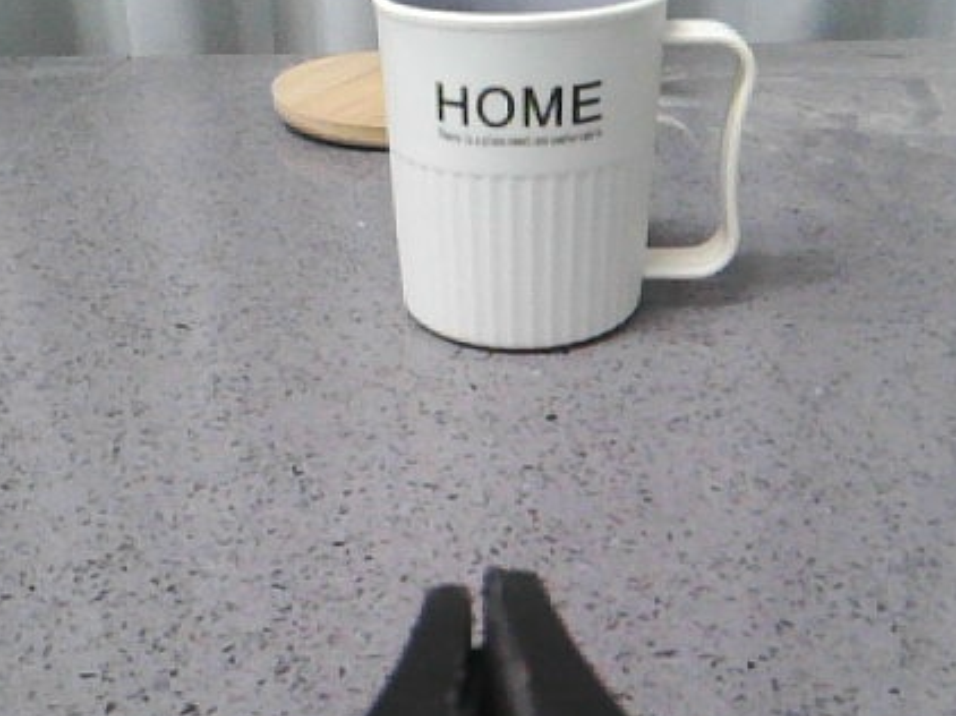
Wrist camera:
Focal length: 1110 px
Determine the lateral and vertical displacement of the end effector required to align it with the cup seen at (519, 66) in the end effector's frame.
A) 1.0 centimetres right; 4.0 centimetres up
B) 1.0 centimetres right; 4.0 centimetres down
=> A)
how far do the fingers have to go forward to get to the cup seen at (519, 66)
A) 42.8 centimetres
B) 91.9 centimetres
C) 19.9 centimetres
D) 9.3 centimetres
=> C)
